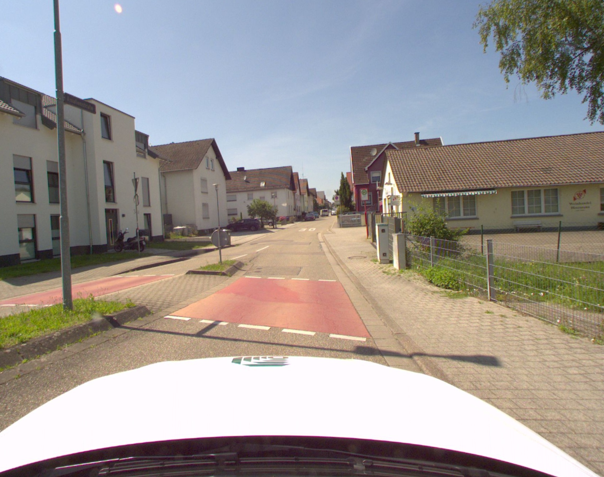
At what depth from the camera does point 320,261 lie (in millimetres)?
13683

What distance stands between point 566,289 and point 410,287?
2.79 meters

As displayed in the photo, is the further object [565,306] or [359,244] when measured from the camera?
[359,244]

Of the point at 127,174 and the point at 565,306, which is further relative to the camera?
the point at 127,174

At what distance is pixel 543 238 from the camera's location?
20.5 metres

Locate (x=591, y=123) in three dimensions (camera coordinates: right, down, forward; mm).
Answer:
(8329, -3337, 11341)

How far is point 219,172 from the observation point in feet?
139

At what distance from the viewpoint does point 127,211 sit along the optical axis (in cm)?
2069

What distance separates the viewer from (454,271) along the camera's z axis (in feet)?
26.6

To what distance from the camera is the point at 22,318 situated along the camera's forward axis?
16.3ft

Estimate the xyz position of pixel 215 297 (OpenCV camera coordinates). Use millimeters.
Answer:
(-1944, 1267, 7471)

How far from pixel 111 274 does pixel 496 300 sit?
457 inches

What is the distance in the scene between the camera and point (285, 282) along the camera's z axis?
921 centimetres

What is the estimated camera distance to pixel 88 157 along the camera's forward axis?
703 inches

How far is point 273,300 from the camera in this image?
725 cm

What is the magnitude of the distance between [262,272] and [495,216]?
18.9 meters

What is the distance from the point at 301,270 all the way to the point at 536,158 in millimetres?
22362

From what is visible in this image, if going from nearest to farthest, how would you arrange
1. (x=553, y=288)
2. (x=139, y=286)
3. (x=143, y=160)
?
(x=553, y=288) < (x=139, y=286) < (x=143, y=160)

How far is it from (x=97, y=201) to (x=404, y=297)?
57.2 feet

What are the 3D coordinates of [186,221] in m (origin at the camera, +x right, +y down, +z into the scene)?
(-12.18, -1.70, 34.89)

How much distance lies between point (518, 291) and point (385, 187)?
88.0ft

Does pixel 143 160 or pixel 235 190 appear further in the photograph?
pixel 235 190

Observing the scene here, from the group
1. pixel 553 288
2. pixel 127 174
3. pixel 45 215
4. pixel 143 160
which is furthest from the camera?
pixel 143 160
